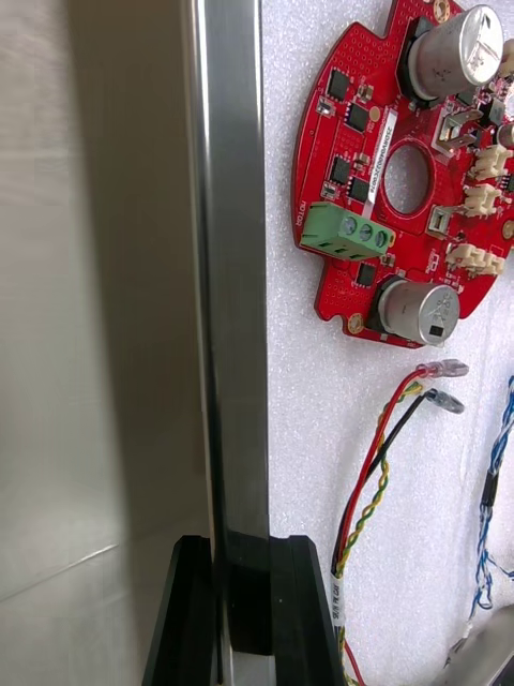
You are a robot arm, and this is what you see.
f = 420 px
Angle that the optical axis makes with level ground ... 52 deg
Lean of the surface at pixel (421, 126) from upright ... 79 deg
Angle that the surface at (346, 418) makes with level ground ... 2 deg
